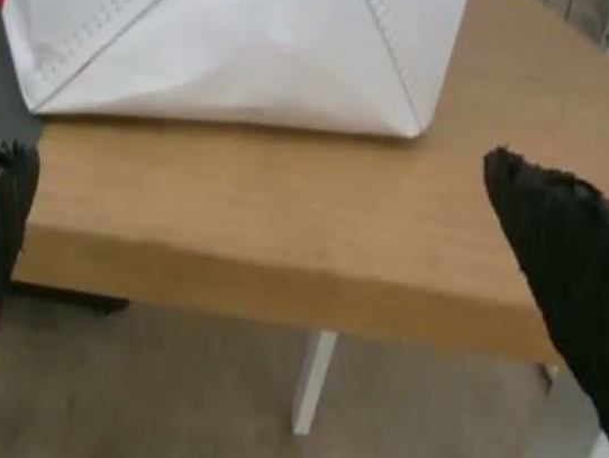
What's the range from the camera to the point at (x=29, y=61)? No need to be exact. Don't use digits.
Twenty-two centimetres.
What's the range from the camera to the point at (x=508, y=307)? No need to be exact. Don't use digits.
Twenty-one centimetres.
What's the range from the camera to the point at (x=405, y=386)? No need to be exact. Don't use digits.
One hundred thirty-eight centimetres.
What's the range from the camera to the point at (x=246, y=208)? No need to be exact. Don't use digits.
Twenty-two centimetres.
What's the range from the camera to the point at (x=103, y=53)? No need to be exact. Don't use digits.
Twenty-two centimetres.
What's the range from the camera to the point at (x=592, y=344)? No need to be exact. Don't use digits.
Ten centimetres.
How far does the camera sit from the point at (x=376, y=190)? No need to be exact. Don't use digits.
Twenty-five centimetres.
